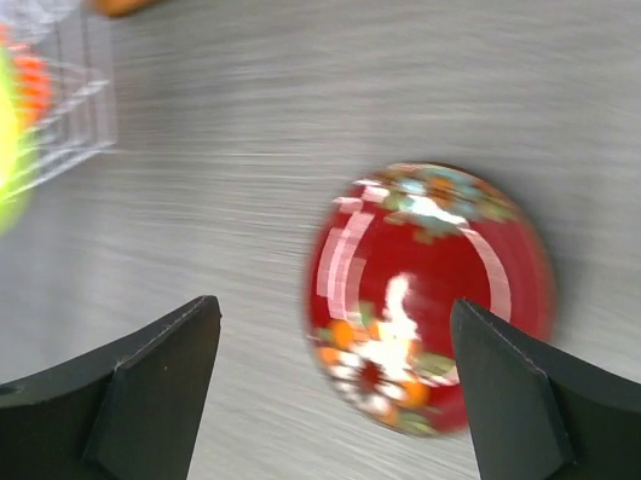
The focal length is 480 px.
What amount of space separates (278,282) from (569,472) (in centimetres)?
29.6

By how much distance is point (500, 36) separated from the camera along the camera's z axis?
0.26 m

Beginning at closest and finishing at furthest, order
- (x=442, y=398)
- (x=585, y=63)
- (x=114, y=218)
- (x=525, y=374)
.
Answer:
(x=525, y=374), (x=585, y=63), (x=442, y=398), (x=114, y=218)

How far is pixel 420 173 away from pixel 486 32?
89 millimetres

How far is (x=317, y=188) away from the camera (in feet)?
1.11

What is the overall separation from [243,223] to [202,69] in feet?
0.48

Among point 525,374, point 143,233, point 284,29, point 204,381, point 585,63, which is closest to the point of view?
point 525,374

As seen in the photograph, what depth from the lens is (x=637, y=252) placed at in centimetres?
22.0

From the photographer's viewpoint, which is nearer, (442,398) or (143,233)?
(442,398)

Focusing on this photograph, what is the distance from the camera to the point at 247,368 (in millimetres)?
375

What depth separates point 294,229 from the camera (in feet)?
1.15

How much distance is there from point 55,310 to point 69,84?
0.866 feet

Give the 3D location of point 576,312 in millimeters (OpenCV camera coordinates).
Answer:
(131, 37, 235)

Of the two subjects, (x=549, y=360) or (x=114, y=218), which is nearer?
(x=549, y=360)

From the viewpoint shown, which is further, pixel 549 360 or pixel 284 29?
pixel 284 29

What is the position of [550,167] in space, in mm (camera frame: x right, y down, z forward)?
(122, -38, 245)

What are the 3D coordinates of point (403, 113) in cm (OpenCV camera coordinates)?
(5.3, -8.0, 30.0)

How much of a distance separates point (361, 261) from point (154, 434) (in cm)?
21.5

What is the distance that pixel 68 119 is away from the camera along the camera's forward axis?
0.56 metres

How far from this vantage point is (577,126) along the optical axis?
23.8cm

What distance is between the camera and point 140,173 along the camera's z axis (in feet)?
1.54

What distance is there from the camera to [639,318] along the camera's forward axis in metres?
0.22

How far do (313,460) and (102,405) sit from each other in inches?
11.32
